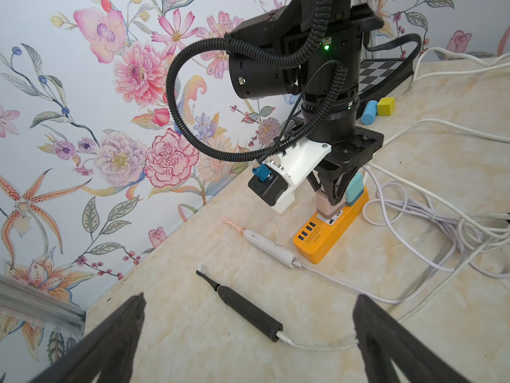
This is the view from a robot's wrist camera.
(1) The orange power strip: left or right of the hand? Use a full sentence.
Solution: With the gripper as reference, the orange power strip sits to the right.
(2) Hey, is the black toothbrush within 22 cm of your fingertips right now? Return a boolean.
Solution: false
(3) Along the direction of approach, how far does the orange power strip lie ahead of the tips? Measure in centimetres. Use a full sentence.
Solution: In the pointing direction, the distance still to close between the jaws and the orange power strip is 22.4 cm.
